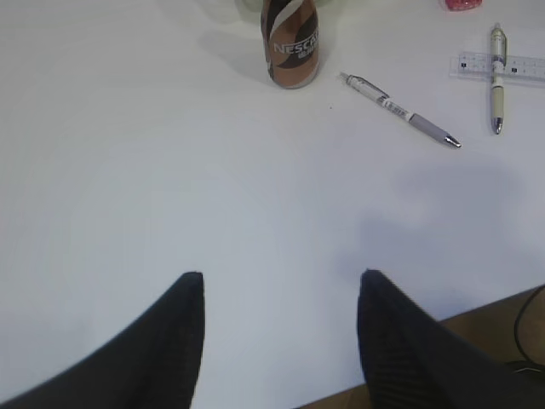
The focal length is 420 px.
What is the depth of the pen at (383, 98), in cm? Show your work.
Actual size: about 15.0 cm
Edge pixels: (341, 72), (459, 147)
Size in pixels = sqrt((459 - 341)^2 + (147 - 72)^2) = 140 px
Distance from the camera = focal length * actual size / size in pixels = 420 * 15.0 / 140 = 45.0 cm
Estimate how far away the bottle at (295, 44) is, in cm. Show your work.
Actual size: about 5.4 cm
Edge pixels: (264, 44), (318, 44)
Size in pixels = 318 - 264 = 54 px
Distance from the camera = focal length * actual size / size in pixels = 420 * 5.4 / 54 = 42.0 cm
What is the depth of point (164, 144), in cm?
45.5
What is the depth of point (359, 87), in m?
0.453
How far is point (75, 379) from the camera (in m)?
0.069
